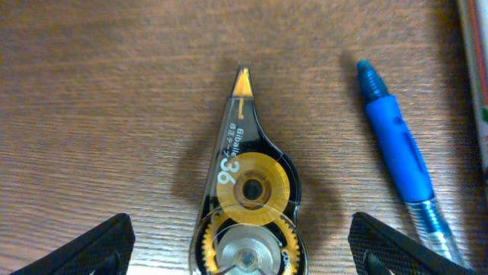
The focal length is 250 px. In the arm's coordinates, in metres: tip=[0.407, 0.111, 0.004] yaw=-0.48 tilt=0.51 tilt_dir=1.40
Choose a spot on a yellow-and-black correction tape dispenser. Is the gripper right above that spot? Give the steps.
Yellow-and-black correction tape dispenser: pixel (246, 241)
Spot straight below the gripper: (242, 224)
Offset right in the image: about 0.001 m
Offset up in the image: about -0.007 m
Image right, in the arm's axes = (cos(yaw), sin(yaw)) = (cos(-0.48), sin(-0.48)) = (0.887, -0.462)
Image up, in the arm's axes = (-sin(yaw), cos(yaw)) = (0.462, 0.887)
Move = offset right * image right + offset up * image up = 0.001 * (0.887, -0.462) + (-0.007) * (0.462, 0.887) = (-0.002, -0.007) m
New position = tip + move = (0.407, 0.111) + (-0.002, -0.007) = (0.405, 0.104) m
Length of the move = sqrt((-0.002)^2 + (-0.007)^2) = 0.007 m
Lined up (within 0.02 m)? 0.007 < 0.02, so yes
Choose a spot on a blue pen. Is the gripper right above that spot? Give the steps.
Blue pen: pixel (400, 152)
Spot straight below the gripper: (242, 224)
Offset right in the image: about 0.059 m
Offset up in the image: about 0.028 m
Image right, in the arm's axes = (cos(yaw), sin(yaw)) = (cos(-0.48), sin(-0.48)) = (0.887, -0.462)
Image up, in the arm's axes = (-sin(yaw), cos(yaw)) = (0.462, 0.887)
Move = offset right * image right + offset up * image up = 0.059 * (0.887, -0.462) + 0.028 * (0.462, 0.887) = (0.065, -0.002) m
New position = tip + move = (0.407, 0.111) + (0.065, -0.002) = (0.472, 0.109) m
Length of the move = sqrt(0.065^2 + (-0.002)^2) = 0.065 m
Lined up (within 0.02 m)? 0.065 >= 0.02, so no
